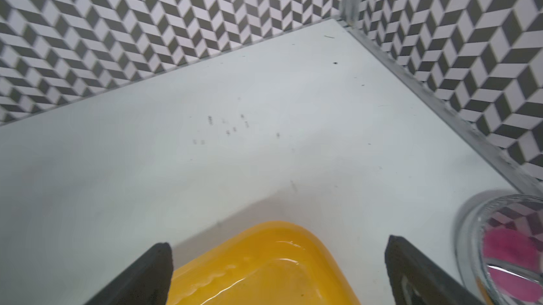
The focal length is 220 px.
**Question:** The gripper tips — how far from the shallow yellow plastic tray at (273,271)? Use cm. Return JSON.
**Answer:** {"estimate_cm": 15.0}

